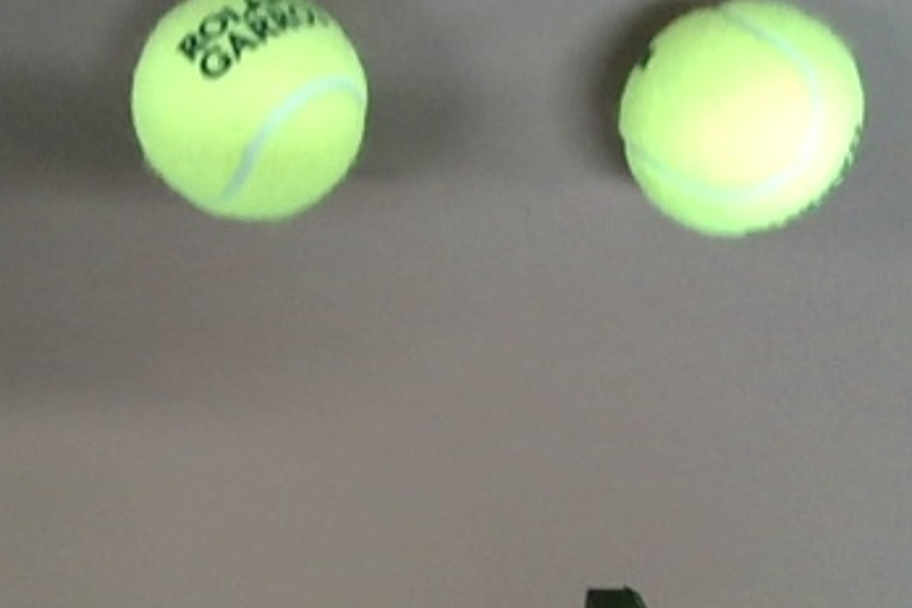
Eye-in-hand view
> Can I get the width of the yellow-green tennis ball at 742,111?
[a] 13.6 centimetres [b] 6.4 centimetres
[b] 6.4 centimetres
